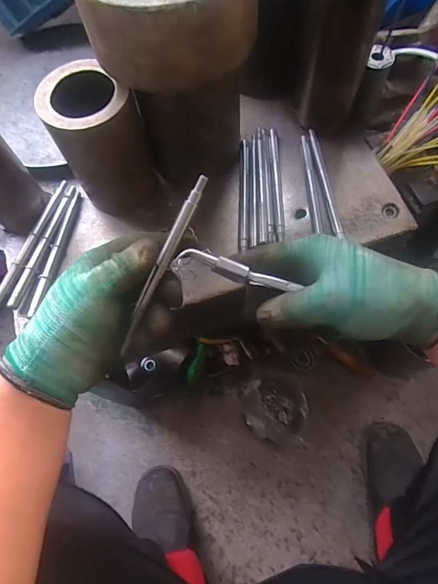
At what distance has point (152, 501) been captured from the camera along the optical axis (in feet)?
2.26

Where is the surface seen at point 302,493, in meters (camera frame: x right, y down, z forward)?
(0.160, 0.385, 0.725)

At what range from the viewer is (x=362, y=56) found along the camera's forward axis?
40.0 centimetres

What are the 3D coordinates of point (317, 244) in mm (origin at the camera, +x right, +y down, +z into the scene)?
(75, -36, 285)

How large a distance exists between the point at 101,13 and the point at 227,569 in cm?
81.6

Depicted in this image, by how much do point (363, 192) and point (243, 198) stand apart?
146 mm

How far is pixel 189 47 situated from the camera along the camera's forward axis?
29.0cm

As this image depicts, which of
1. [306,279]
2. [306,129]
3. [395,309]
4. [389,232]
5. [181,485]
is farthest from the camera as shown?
[181,485]

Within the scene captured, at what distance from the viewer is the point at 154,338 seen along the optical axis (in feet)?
0.98

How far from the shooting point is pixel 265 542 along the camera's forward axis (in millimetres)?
694

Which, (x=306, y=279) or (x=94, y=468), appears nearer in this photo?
(x=306, y=279)

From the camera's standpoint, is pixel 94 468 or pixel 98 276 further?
pixel 94 468

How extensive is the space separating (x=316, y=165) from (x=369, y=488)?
0.60m

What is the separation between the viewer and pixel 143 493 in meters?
0.71

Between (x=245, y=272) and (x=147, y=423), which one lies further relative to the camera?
(x=147, y=423)

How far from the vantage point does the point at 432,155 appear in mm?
545

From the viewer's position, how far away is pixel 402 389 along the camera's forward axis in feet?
2.61

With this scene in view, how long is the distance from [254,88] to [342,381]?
0.58 meters

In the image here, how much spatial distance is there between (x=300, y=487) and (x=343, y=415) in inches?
6.41

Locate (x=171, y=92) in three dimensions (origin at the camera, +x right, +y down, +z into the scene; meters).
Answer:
(-0.043, -0.179, 0.339)

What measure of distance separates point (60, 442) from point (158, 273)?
0.15 meters

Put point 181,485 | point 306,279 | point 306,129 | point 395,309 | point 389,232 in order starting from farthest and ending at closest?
point 181,485
point 306,129
point 389,232
point 306,279
point 395,309

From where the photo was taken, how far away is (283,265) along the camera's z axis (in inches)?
11.74
